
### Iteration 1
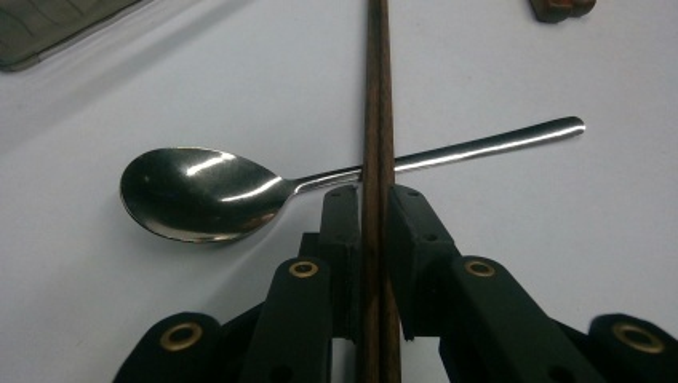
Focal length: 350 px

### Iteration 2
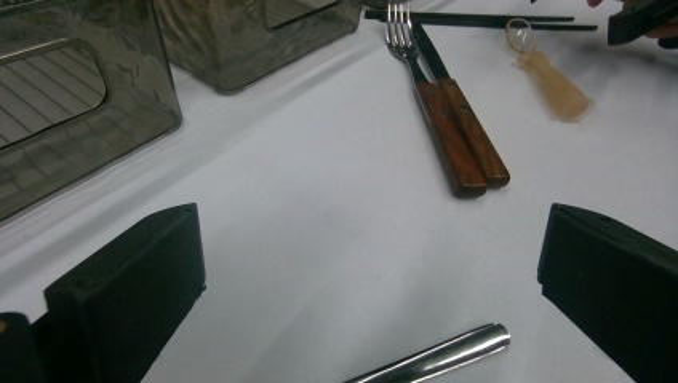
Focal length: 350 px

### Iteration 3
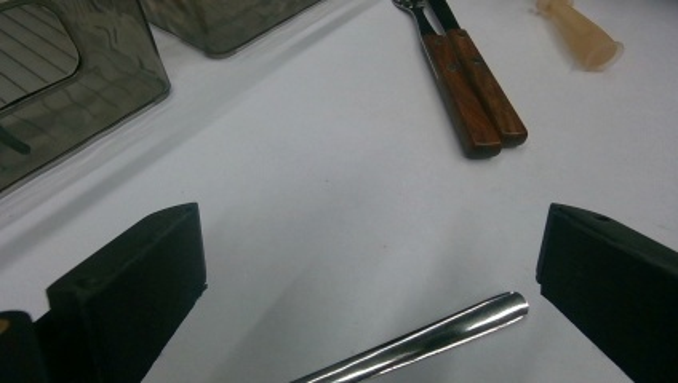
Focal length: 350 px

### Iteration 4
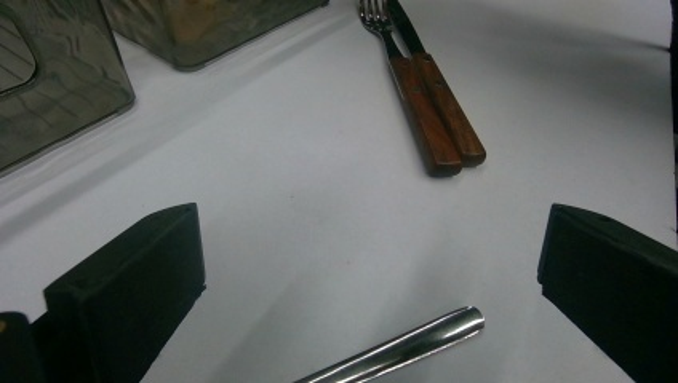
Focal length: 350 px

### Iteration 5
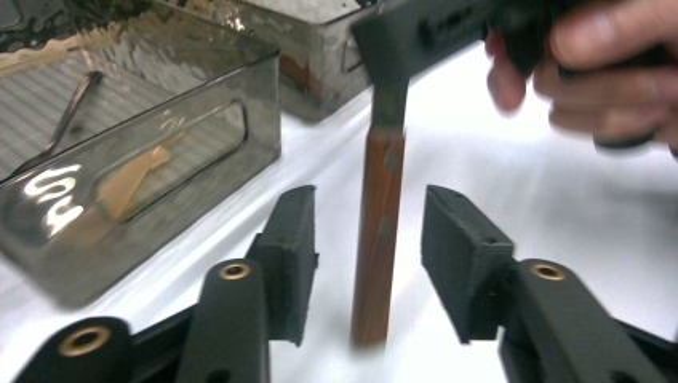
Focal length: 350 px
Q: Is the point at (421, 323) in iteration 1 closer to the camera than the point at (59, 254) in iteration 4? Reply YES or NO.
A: YES
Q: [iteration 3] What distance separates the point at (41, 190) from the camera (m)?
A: 0.142 m
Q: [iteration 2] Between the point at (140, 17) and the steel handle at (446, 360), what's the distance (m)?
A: 0.184 m
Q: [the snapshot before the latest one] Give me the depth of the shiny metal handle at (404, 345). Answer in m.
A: 0.119 m
